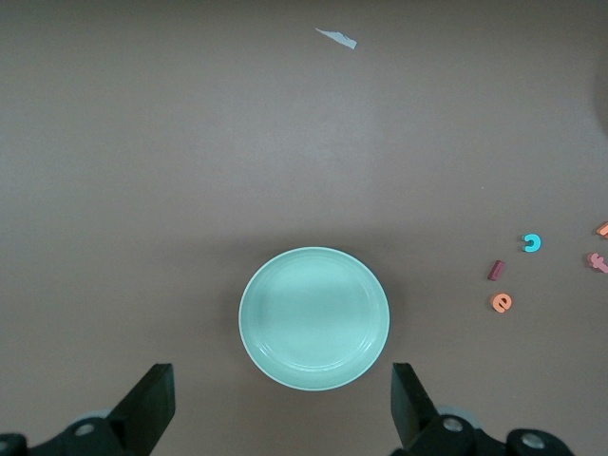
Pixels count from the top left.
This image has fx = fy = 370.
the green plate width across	19.5 cm
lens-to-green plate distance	50.0 cm
